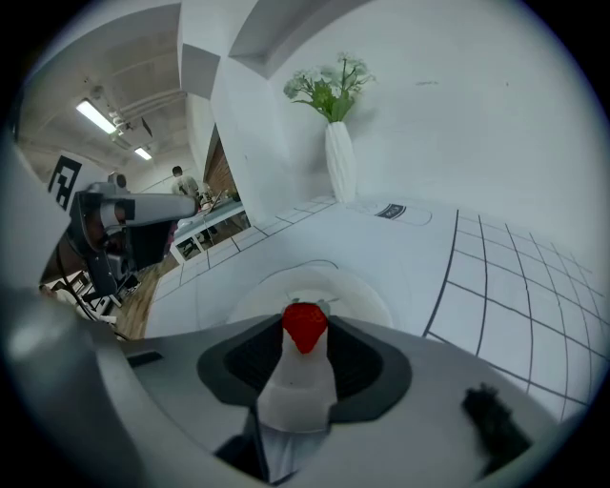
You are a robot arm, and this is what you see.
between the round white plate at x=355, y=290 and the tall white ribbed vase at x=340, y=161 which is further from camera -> The farther one is the tall white ribbed vase.
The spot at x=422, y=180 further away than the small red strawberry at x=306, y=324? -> yes
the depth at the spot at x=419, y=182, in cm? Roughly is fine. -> Roughly 29cm from the viewpoint.
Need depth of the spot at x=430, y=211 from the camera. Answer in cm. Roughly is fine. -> Around 25cm.
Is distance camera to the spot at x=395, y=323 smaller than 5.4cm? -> no
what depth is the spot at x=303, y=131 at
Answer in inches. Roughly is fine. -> I'd estimate 19in.
